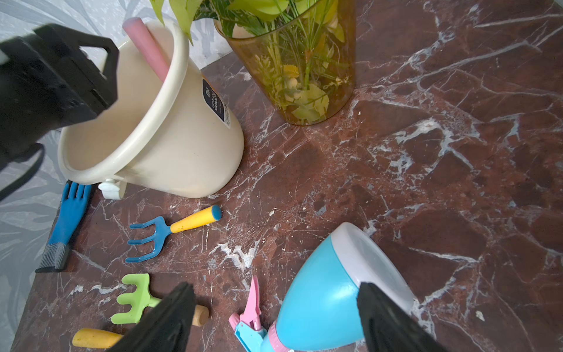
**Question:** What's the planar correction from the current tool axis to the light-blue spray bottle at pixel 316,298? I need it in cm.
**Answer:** 3.7 cm to the right; 8.4 cm down.

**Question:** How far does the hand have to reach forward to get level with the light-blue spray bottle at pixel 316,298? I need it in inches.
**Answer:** 2.1 in.

